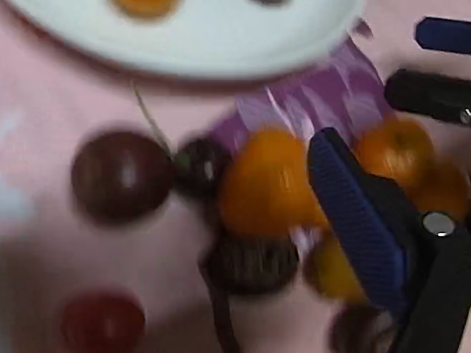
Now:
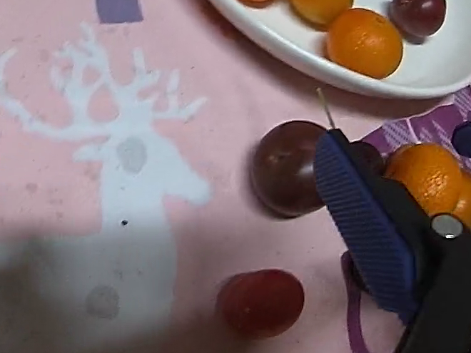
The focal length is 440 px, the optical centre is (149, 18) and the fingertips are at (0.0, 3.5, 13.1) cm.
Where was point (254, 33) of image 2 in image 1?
[63, 35]
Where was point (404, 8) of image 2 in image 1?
out of view
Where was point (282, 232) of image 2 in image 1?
[119, 244]
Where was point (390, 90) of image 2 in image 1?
[241, 65]
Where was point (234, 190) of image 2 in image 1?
[59, 206]
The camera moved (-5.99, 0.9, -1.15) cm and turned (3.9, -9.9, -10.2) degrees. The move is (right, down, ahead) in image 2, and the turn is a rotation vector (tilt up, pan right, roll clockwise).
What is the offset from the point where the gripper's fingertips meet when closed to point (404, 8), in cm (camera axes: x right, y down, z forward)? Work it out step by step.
Same point in image 1: out of view, so can't triangulate
Depth ≈ 24.5 cm
Right of the camera ≈ 16.1 cm
Down from the camera ≈ -0.6 cm
Offset = (right, down, depth) − fingertips = (16.1, -0.6, 24.5) − (0.0, 3.5, 13.1) = (16.1, -4.1, 11.4) cm
Would the fingertips close on that exact spot? no
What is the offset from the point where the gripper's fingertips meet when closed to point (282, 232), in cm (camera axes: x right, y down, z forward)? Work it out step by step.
Same point in image 1: (119, 244)
Lens distortion: too large to triangulate
Depth ≈ 17.0 cm
Right of the camera ≈ 5.9 cm
Down from the camera ≈ 9.4 cm
Offset = (right, down, depth) − fingertips = (5.9, 9.4, 17.0) − (0.0, 3.5, 13.1) = (5.9, 5.9, 3.9) cm
Would the fingertips close on that exact spot? no
